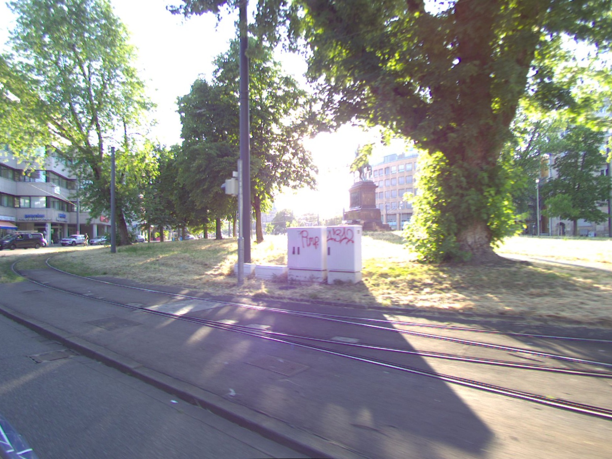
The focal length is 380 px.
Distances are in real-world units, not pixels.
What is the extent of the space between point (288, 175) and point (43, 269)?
1454cm

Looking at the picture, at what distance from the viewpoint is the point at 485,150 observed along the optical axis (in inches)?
389

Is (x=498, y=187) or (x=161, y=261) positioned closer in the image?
(x=498, y=187)

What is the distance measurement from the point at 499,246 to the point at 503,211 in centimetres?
101

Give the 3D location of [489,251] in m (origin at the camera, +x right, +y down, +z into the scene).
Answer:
(4.79, 0.57, 10.08)

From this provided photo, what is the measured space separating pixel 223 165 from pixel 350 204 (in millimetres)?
25957

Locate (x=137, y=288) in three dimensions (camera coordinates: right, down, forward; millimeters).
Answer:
(-4683, 1585, 10456)

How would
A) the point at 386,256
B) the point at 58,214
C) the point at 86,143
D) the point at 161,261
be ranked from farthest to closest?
the point at 58,214 → the point at 86,143 → the point at 161,261 → the point at 386,256

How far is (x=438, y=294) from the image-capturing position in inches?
293

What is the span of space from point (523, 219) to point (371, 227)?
3219 cm

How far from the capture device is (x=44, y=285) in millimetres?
11358

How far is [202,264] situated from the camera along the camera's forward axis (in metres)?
14.1

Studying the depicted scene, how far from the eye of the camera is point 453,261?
9.96 metres

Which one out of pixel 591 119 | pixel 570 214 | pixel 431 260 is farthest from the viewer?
pixel 570 214

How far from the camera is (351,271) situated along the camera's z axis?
9.05 meters

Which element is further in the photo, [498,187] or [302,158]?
[302,158]

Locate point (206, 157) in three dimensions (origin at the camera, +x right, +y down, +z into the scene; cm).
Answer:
(-600, -424, 2276)

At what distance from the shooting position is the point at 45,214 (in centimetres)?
5805

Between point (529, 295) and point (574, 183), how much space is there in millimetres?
49683

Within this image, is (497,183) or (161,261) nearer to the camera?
(497,183)

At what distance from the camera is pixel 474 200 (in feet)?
30.0

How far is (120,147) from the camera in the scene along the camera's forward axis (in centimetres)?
3082

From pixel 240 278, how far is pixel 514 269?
23.8 ft
